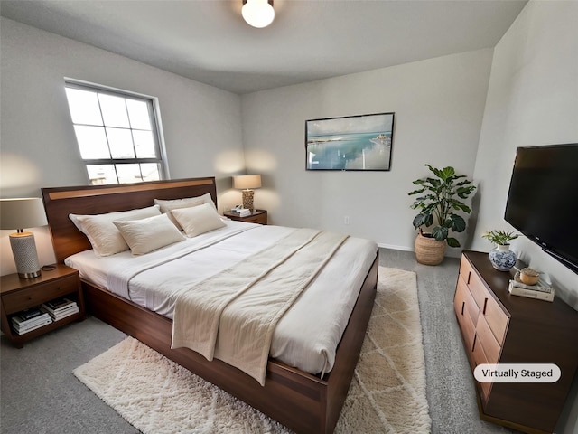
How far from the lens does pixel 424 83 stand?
3.12 metres

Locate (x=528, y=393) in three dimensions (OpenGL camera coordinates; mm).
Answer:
(1155, -851, -1162)

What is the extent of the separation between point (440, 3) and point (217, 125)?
313cm

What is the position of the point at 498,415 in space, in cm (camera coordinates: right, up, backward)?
(108, -102, -125)

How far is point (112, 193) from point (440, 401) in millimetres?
3315

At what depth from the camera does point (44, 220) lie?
193 cm

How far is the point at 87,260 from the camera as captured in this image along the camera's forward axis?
2.15m

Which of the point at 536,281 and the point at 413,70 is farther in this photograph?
the point at 413,70

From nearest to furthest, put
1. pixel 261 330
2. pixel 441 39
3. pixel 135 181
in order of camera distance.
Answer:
pixel 261 330 < pixel 441 39 < pixel 135 181

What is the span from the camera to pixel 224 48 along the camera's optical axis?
102 inches

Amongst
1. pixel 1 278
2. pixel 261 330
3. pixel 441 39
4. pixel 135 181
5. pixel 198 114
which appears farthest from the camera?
pixel 198 114

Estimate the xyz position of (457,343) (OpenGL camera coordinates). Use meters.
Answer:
(1.28, -0.96, -1.83)

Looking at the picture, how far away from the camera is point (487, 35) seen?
8.05 feet

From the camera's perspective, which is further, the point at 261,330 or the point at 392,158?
the point at 392,158

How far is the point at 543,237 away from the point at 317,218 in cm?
297

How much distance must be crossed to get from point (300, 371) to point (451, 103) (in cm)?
349

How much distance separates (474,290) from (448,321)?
545 mm

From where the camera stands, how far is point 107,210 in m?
2.57

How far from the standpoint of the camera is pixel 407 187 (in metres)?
3.44

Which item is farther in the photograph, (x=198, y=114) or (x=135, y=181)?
(x=198, y=114)

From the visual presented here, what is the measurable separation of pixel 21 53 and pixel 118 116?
873mm

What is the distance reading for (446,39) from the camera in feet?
8.23

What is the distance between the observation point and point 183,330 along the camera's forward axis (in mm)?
1449
